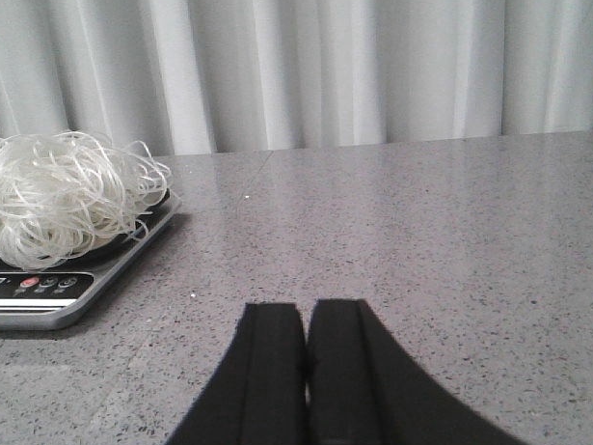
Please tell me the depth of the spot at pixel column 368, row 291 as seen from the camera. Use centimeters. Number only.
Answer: 33.3
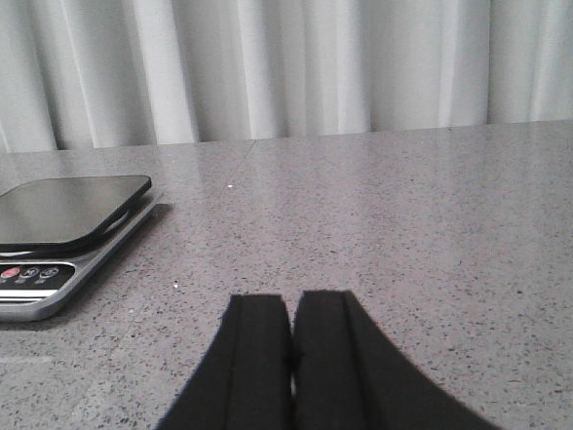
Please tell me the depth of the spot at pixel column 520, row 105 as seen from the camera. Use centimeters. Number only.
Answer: 68.0
